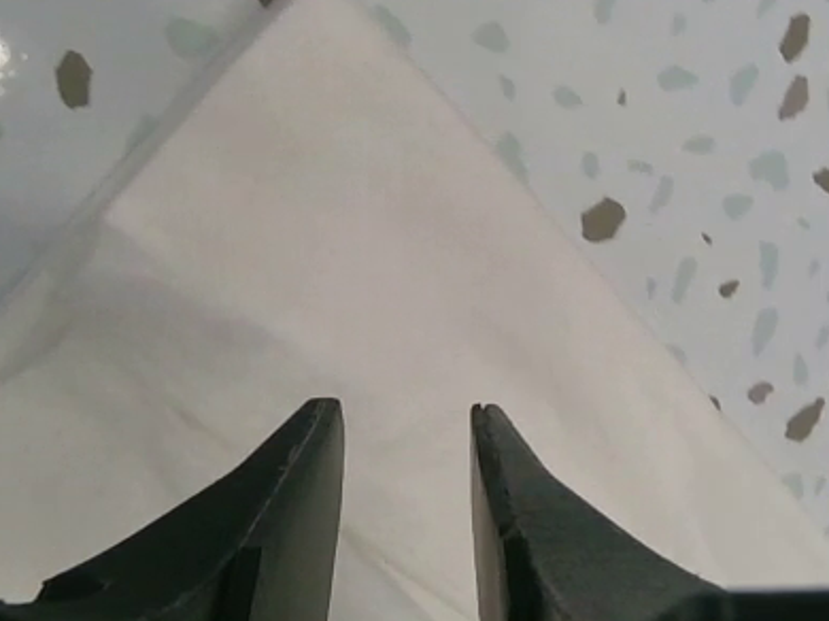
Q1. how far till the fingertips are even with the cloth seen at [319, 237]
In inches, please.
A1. 3.5

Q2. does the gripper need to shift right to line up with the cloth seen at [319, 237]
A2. no

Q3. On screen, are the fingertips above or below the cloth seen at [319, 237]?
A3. below

